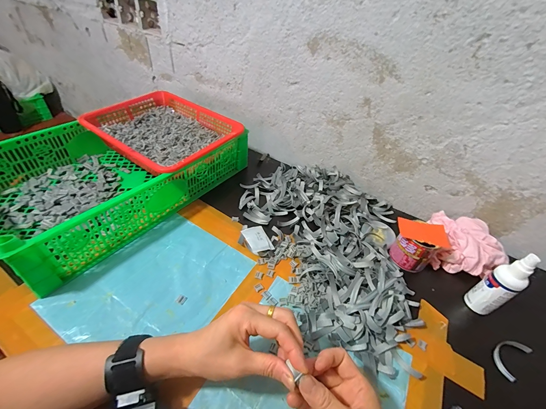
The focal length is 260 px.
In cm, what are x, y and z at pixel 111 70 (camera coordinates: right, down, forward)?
(-55.3, -45.9, 88.8)

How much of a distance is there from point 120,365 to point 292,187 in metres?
0.436

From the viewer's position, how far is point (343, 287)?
1.350 feet

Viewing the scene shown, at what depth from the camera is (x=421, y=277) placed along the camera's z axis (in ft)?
1.576

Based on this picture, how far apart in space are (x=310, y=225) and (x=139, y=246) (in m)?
0.324

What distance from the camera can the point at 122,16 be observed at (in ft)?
2.496

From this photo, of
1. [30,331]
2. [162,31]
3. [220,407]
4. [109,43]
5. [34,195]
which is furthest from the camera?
[109,43]

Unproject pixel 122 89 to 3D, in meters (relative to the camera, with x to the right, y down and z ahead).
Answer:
(-0.521, -0.397, 0.899)

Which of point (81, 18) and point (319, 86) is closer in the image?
point (319, 86)

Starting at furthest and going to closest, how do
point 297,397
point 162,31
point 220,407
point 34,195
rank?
point 162,31 → point 34,195 → point 220,407 → point 297,397

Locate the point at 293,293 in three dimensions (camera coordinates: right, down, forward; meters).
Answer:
(0.033, 0.141, 0.414)

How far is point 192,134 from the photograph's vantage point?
62.1 cm

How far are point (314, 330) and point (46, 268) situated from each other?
0.383 meters

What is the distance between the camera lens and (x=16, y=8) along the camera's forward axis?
99.4 centimetres

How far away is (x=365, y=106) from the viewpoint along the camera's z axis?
0.523 m

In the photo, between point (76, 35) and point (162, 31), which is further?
point (76, 35)

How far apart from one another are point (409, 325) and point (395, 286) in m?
0.057

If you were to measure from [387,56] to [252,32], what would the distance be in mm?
290

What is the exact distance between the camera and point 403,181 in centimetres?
56.4

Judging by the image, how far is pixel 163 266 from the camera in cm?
42.8

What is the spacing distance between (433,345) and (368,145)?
0.383 meters

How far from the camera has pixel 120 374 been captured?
0.258 m
